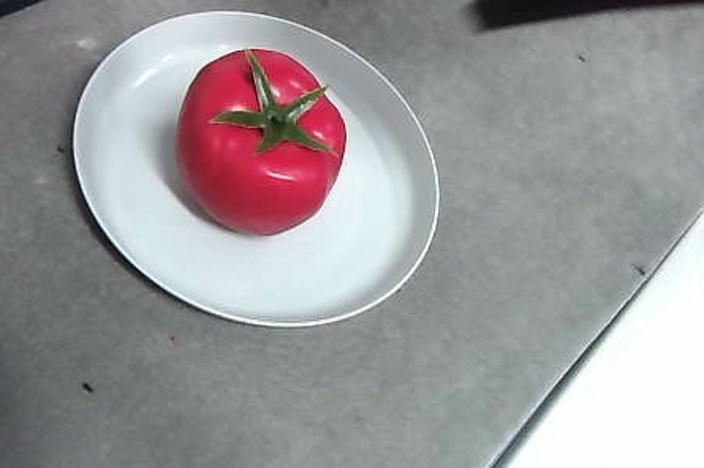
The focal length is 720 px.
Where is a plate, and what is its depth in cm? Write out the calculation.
Pixel: (125, 154)
Edges: (87, 85), (424, 253)
Size in pixels = sqrt((424 - 87)^2 + (253 - 85)^2) = 377 px
True size: about 18.8 cm
Distance from the camera = focal length * true size / size in pixels = 720 * 18.8 / 377 = 35.9 cm
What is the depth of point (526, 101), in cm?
46.5
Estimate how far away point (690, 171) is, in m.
0.486
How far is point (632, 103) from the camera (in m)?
0.496
